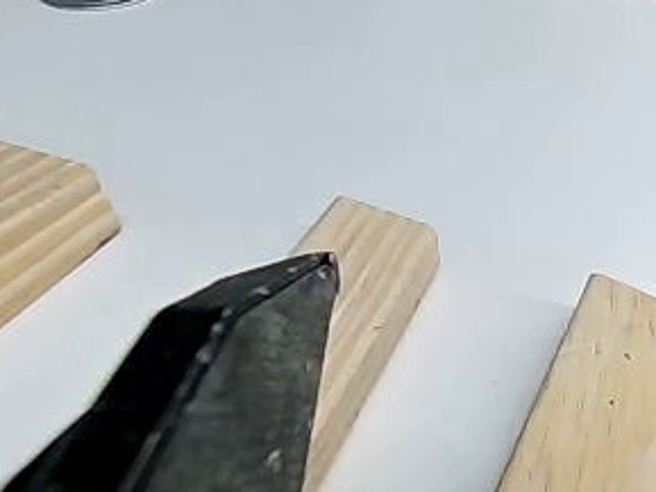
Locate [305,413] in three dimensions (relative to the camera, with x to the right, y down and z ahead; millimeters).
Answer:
(-3, 22, 93)

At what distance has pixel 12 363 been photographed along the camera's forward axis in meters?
0.208

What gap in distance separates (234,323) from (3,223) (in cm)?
16.8

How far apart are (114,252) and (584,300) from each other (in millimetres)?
150

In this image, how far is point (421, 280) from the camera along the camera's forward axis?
0.200 m

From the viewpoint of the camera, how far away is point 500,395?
177 mm

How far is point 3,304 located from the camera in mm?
219

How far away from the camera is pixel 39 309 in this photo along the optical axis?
224mm

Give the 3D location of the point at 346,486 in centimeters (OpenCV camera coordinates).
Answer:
(0.4, 5.6, 16.2)

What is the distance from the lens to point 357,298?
186 millimetres

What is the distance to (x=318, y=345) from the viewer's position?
0.325ft

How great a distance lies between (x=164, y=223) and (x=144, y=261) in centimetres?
2.0

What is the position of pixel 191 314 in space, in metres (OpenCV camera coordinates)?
(-0.014, 0.007, 0.079)

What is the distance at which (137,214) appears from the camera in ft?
0.846

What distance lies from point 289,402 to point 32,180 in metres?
0.175

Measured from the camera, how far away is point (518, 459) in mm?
137
